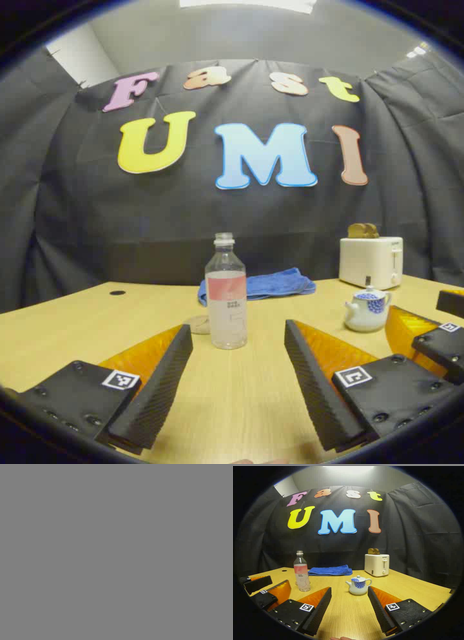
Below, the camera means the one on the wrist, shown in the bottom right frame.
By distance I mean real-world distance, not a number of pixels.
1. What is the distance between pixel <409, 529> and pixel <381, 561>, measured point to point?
Approx. 0.557 m
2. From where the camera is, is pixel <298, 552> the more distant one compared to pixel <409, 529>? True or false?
False
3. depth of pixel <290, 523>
Approx. 0.571 m
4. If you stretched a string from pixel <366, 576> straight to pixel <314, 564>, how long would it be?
Approx. 0.474 m
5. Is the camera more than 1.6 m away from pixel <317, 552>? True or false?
False
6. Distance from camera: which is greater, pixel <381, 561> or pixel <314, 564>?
Pixel <314, 564>
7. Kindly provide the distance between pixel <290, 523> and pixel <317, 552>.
Approx. 0.484 m
